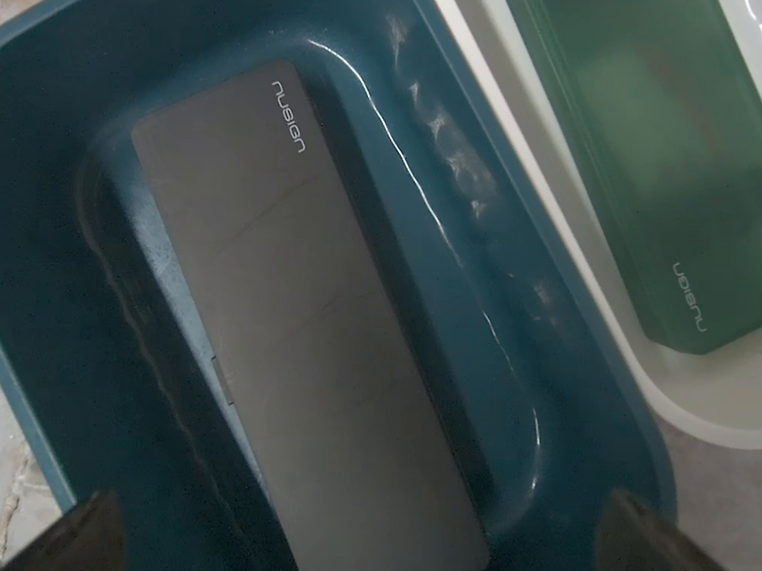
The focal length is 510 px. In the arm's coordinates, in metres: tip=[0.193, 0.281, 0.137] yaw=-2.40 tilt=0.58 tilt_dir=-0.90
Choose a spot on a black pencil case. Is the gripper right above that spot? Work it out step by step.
Black pencil case: pixel (315, 349)
Where the gripper would land: (354, 409)
Gap right in the picture ≈ -0.014 m
Gap up in the picture ≈ 0.021 m
Picture right, in the arm's axes = (cos(yaw), sin(yaw)) = (cos(-2.40), sin(-2.40)) = (-0.737, -0.675)
Picture up, in the arm's axes = (-sin(yaw), cos(yaw)) = (0.675, -0.737)
Move = gap right × picture right + gap up × picture up = -0.014 × (-0.737, -0.675) + 0.021 × (0.675, -0.737) = (0.024, -0.006) m
Goal = tip + move = (0.193, 0.281) + (0.024, -0.006) = (0.217, 0.275) m
Distance to move = √(0.024² + (-0.006)²) = 0.025 m
Lined up (within 0.02 m)? 0.025 ≥ 0.02, so no
